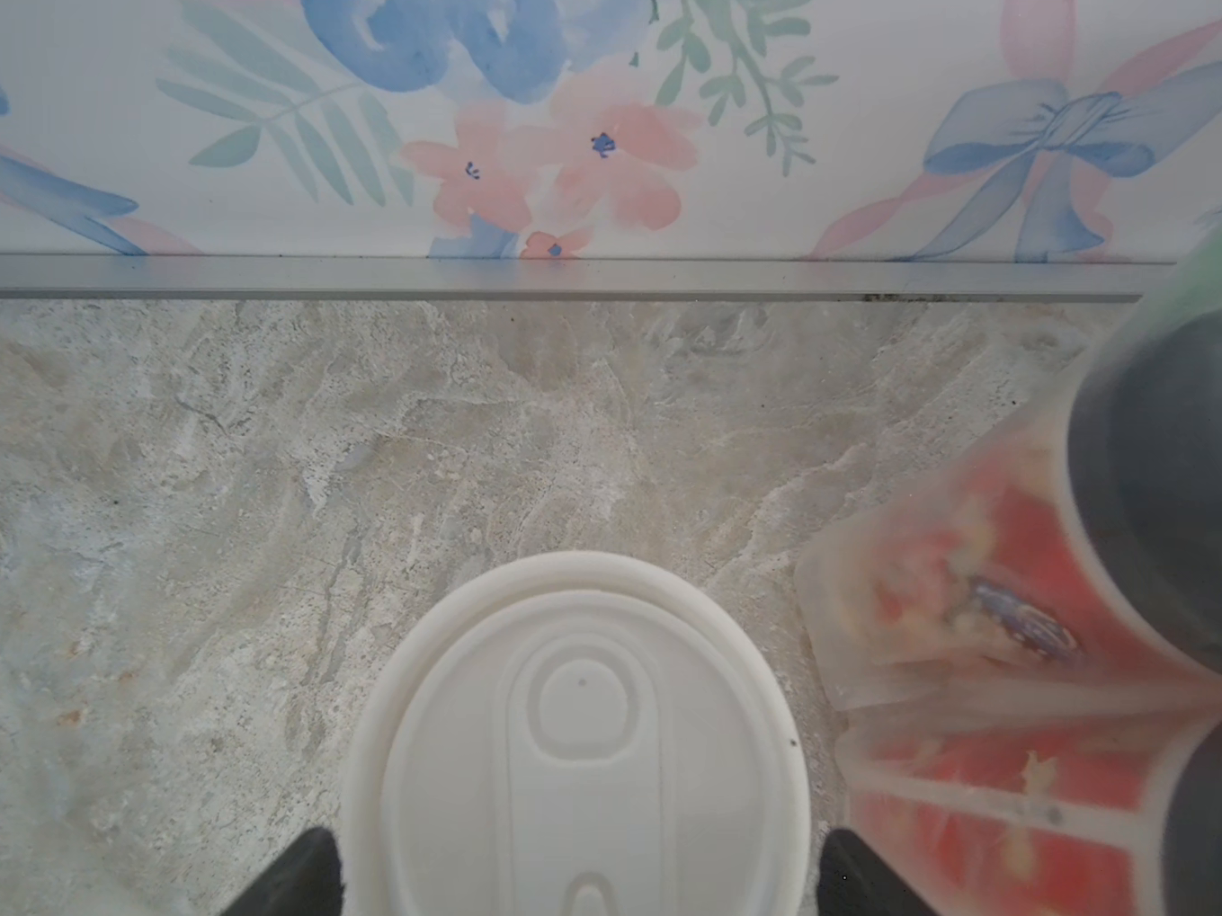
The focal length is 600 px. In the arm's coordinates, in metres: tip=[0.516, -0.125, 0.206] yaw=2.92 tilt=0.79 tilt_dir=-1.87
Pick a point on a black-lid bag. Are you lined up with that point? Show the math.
Black-lid bag: pixel (1048, 781)
Where the gripper would land if lowered vertically: (586, 844)
Gap right in the picture ~ 0.127 m
Gap up in the picture ~ 0.003 m
Picture right, in the arm's axes = (cos(yaw), sin(yaw)) = (cos(2.92), sin(2.92)) = (-0.976, 0.220)
Picture up, in the arm's axes = (-sin(yaw), cos(yaw)) = (-0.220, -0.976)
Move = gap right * picture right + gap up * picture up = 0.127 * (-0.976, 0.220) + 0.003 * (-0.220, -0.976) = (-0.125, 0.025) m
New position = tip + move = (0.516, -0.125) + (-0.125, 0.025) = (0.391, -0.100) m
Length of the move = sqrt((-0.125)**2 + 0.025**2) = 0.127 m
Lined up (within 0.02 m)? 0.127 >= 0.02, so no
